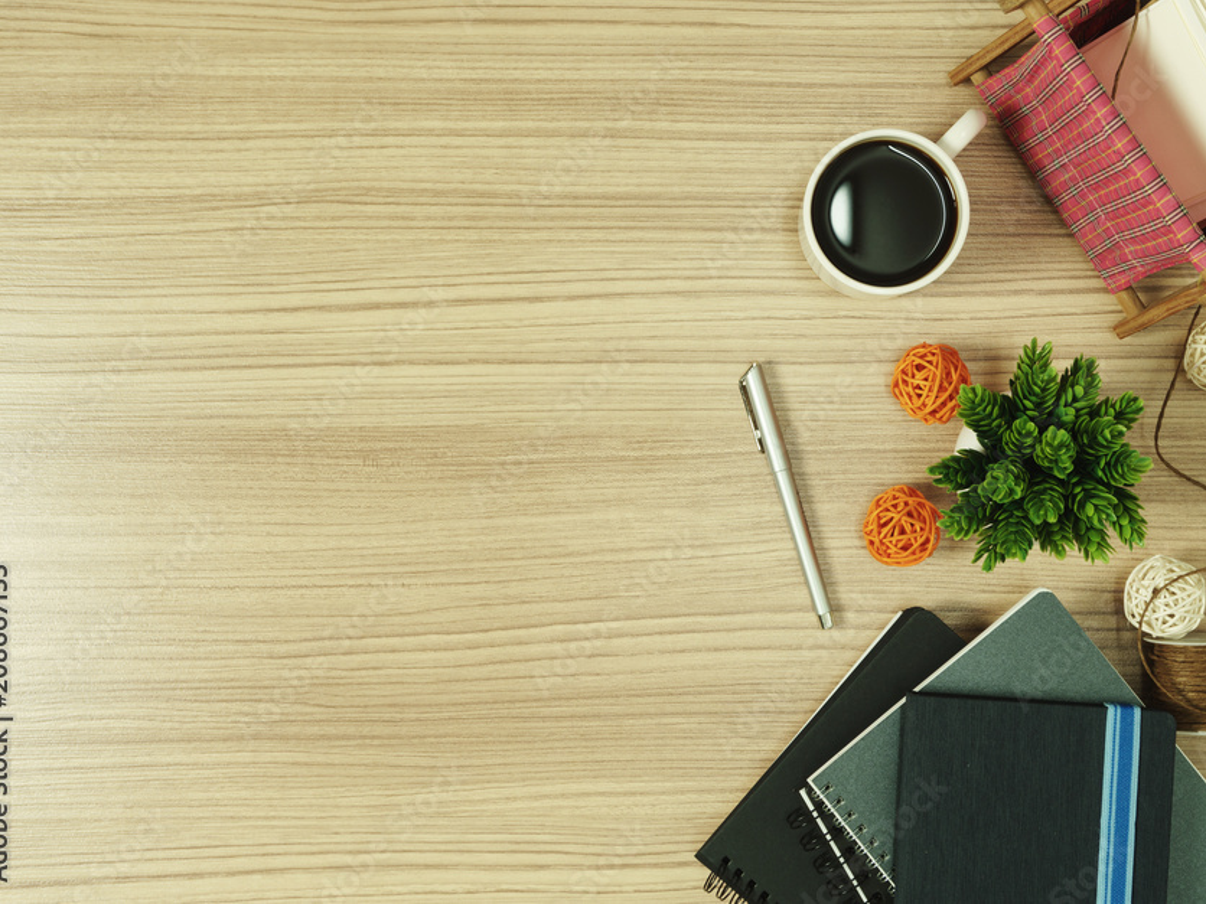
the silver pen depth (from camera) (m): 0.52
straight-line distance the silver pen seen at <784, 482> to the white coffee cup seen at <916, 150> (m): 0.18
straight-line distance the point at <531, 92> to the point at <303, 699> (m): 0.33
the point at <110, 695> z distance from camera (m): 0.51
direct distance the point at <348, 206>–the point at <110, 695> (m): 0.27
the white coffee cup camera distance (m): 0.49
